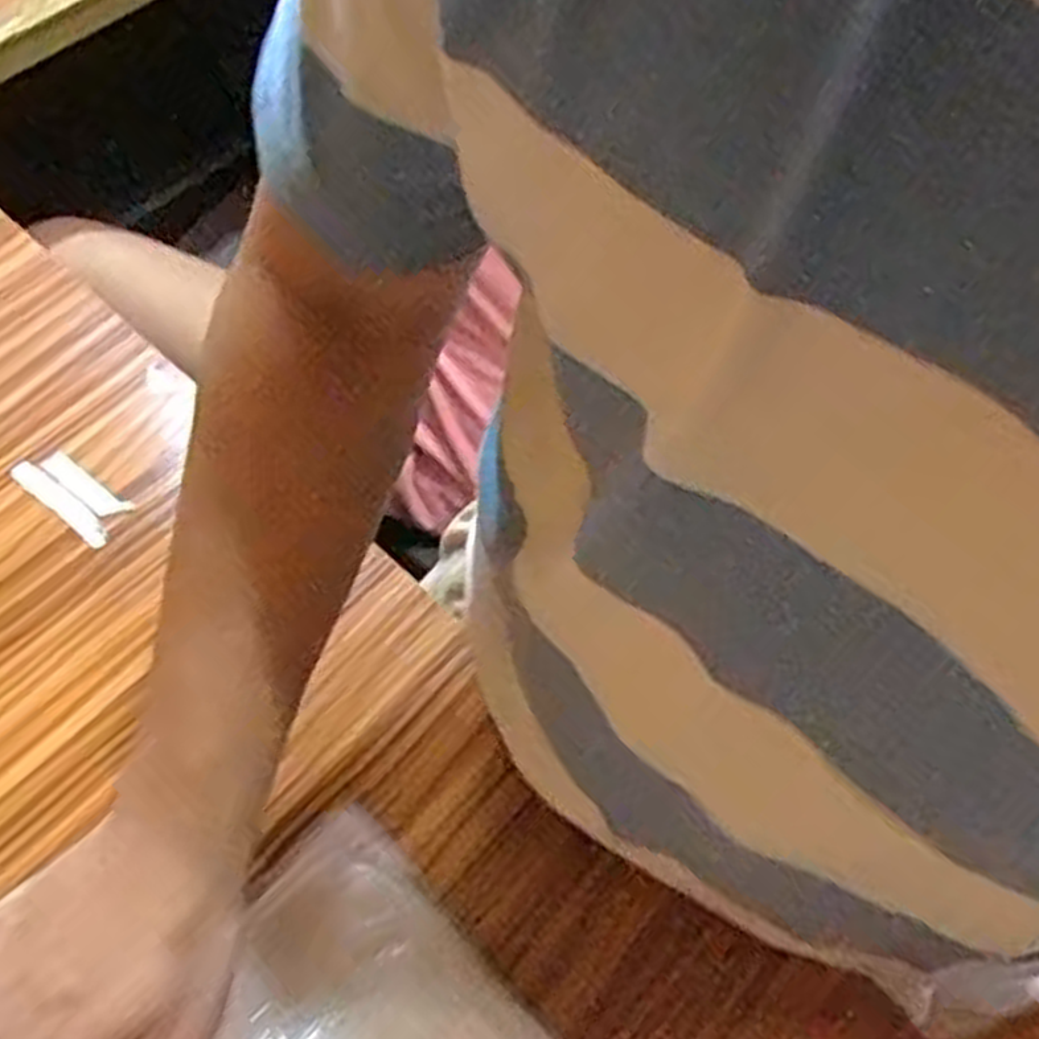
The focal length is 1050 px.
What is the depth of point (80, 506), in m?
0.596
